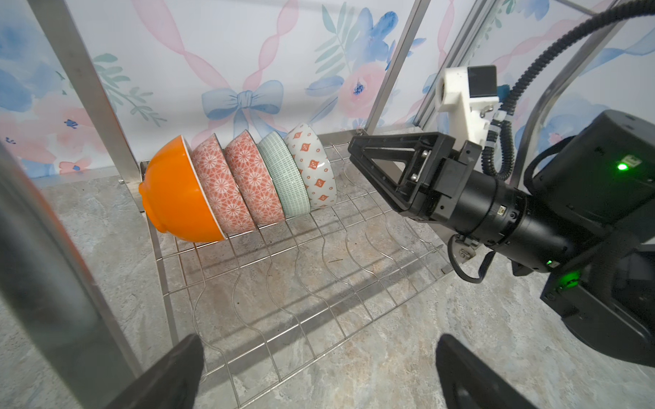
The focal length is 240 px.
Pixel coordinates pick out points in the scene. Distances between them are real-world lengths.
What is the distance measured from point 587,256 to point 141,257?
1.423ft

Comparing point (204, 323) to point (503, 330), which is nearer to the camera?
point (204, 323)

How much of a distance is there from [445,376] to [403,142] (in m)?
0.172

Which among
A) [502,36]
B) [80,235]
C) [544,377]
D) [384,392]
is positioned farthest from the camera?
[502,36]

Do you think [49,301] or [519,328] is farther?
[519,328]

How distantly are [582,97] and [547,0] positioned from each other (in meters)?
0.183

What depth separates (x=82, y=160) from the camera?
36.2 centimetres

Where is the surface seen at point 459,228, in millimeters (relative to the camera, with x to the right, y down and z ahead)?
(114, 19, 212)

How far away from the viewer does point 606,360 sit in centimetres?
37.0

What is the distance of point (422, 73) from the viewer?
613 millimetres

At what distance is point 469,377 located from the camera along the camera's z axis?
73 mm

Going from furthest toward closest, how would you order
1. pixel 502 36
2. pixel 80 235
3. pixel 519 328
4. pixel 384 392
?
pixel 502 36 → pixel 519 328 → pixel 80 235 → pixel 384 392

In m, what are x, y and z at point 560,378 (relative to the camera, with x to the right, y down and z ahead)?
(0.319, 0.223, 0.335)

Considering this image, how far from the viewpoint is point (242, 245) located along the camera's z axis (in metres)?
0.340

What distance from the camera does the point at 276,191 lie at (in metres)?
0.263

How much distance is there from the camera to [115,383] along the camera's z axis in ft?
0.334

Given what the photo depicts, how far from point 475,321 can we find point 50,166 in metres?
0.655

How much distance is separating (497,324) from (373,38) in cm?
51.0

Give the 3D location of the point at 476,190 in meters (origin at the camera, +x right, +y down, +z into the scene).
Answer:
(0.121, -0.011, 0.200)

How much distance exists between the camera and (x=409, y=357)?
30.4 cm

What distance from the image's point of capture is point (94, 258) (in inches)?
11.23

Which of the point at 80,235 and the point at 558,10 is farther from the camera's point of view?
the point at 558,10

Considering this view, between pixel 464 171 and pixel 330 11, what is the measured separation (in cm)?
36.4
